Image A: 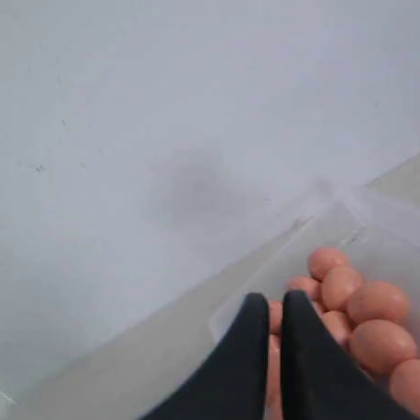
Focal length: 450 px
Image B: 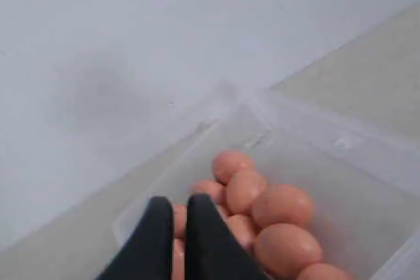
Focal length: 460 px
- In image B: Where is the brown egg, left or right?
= right
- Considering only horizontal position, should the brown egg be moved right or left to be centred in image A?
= left
